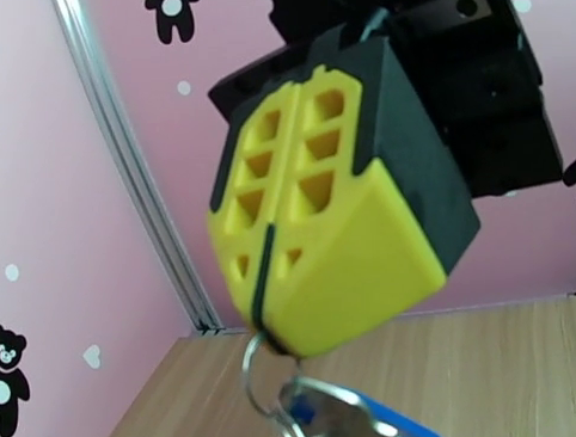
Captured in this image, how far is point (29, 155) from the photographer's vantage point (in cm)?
65.8

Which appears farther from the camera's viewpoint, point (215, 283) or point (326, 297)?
point (215, 283)

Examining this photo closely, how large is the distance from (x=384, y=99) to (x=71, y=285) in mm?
693

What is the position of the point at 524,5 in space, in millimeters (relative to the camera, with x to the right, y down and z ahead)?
(283, -265, 518)

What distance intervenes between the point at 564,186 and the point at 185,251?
628mm

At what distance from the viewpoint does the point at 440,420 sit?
0.497 meters

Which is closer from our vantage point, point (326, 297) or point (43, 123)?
point (326, 297)

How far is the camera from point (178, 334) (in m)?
0.884

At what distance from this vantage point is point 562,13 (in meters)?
0.504

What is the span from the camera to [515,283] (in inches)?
27.17

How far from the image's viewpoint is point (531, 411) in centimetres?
45.2

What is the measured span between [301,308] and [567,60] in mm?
591

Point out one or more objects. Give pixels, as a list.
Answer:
- blue-headed key (402, 430)
- pinched ring (249, 363)

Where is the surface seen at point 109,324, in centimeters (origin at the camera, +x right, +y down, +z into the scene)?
(-28.4, 16.3, 74.2)

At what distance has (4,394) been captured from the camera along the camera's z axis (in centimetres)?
54.3

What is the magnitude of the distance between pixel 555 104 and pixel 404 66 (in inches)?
21.10

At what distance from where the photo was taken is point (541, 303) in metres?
0.600

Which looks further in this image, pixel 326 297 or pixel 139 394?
pixel 139 394
